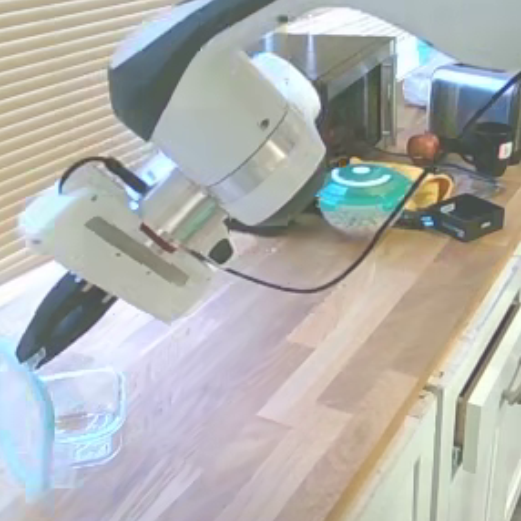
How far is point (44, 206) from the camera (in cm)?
58.9
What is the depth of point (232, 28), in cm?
47.2
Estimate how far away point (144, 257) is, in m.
0.657
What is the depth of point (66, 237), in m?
0.591
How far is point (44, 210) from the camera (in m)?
0.587
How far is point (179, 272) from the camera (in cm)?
69.4
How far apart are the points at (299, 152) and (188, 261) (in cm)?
19.0
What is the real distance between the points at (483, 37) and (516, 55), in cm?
2.4
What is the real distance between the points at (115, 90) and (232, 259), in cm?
23.2
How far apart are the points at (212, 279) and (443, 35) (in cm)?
36.7
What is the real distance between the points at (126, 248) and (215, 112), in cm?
18.0
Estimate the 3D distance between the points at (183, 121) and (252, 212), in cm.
8.9
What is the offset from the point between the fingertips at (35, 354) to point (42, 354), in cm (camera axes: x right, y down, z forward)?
1.0, -0.1, -1.0
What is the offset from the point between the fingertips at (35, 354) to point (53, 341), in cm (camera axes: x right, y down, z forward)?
2.1, -1.3, -1.1
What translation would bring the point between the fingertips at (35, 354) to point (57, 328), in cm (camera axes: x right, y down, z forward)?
2.6, -2.5, -1.7
